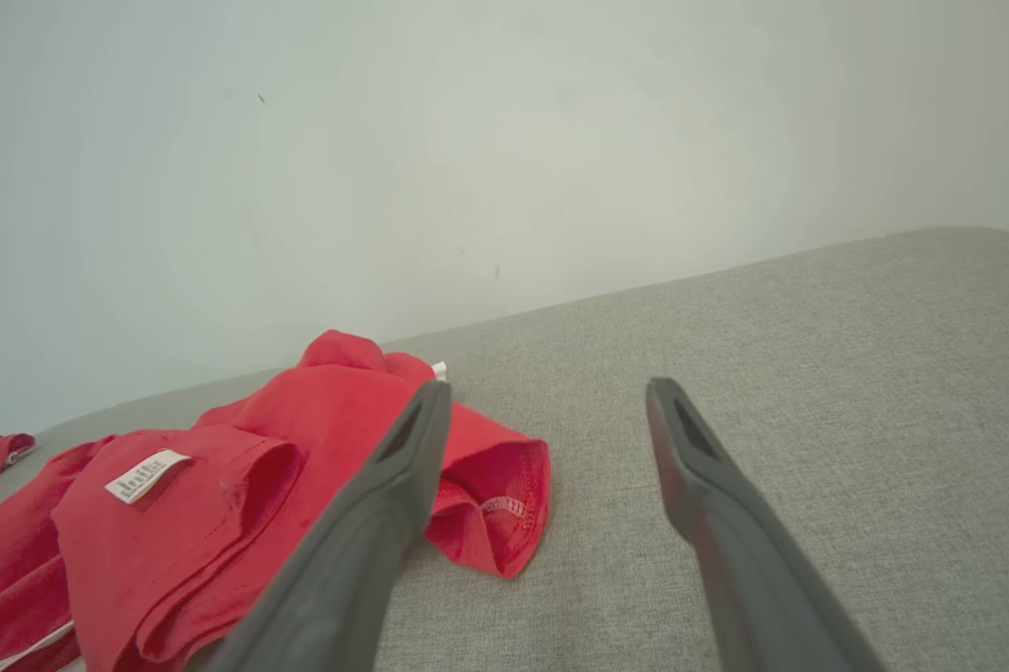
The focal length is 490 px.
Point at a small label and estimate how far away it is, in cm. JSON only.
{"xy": [144, 475], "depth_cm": 23.2}
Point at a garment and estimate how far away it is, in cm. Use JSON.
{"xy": [166, 560], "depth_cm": 20.4}
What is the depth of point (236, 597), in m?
0.191
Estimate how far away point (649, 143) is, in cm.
52.9
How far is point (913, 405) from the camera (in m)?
0.235
